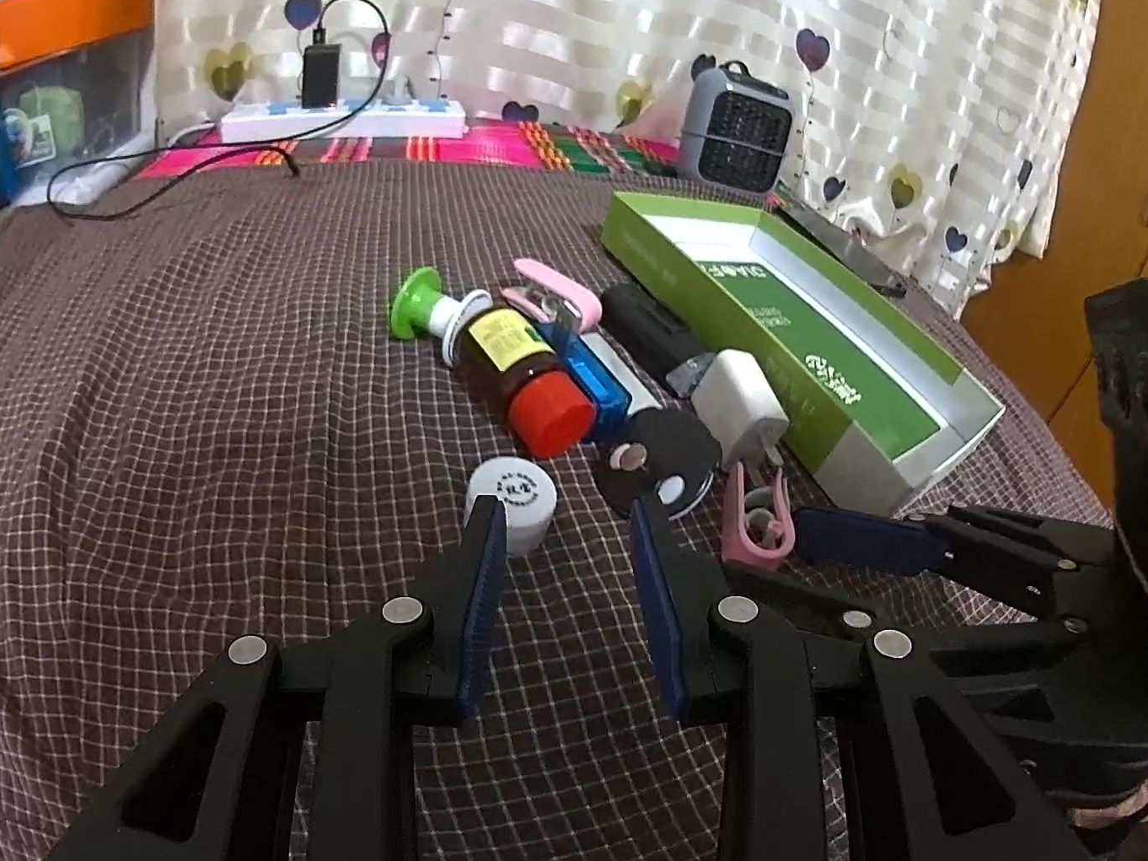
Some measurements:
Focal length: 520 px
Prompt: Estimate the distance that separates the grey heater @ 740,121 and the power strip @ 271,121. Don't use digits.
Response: forty-six centimetres

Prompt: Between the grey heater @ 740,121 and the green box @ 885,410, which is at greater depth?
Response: the grey heater

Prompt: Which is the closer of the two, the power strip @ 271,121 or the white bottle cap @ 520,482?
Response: the white bottle cap

